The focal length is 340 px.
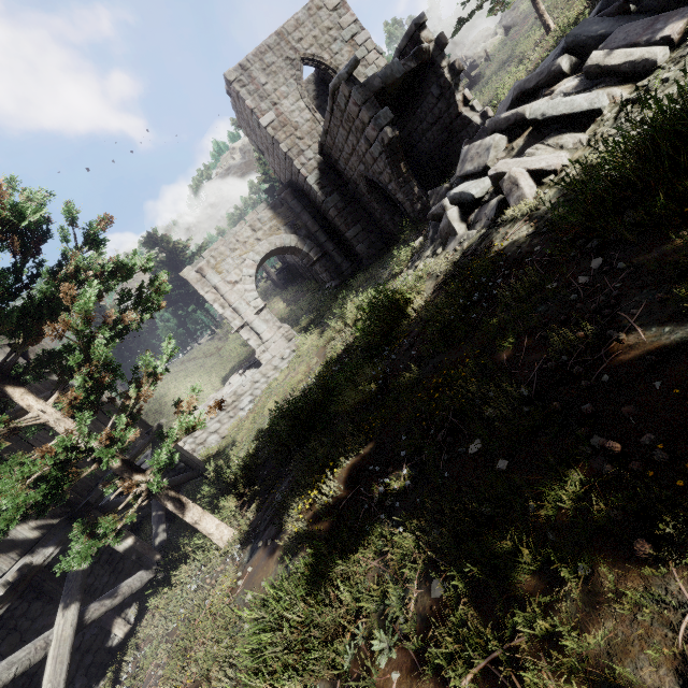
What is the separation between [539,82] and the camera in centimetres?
678

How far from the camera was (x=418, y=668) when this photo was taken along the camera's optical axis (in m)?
2.09

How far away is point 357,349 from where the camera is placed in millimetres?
8031

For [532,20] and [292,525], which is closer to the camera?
[292,525]

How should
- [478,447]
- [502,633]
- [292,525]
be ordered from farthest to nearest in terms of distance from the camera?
[292,525] → [478,447] → [502,633]

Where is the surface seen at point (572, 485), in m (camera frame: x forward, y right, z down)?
(1.89, 1.25, 0.78)

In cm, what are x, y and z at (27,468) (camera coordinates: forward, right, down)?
(414, -381, 149)

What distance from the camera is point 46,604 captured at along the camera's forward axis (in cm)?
824

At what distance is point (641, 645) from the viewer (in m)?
1.35

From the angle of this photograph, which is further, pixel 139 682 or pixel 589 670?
pixel 139 682

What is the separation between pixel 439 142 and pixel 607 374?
13817 mm

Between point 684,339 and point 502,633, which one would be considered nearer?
point 502,633

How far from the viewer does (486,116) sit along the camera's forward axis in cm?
1112

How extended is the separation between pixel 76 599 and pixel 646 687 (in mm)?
9156

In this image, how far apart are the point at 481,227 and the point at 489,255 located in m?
1.81

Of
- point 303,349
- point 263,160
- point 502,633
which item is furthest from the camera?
point 263,160

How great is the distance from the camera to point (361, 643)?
98.3 inches

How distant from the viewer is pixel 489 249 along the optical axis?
5.39 m

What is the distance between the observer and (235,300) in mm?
17312

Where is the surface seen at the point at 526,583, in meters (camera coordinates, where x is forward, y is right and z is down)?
(1.85, 0.98, 1.29)

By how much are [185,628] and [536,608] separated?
19.7ft

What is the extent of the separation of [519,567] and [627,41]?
7828 mm

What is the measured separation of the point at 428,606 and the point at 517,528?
861 mm
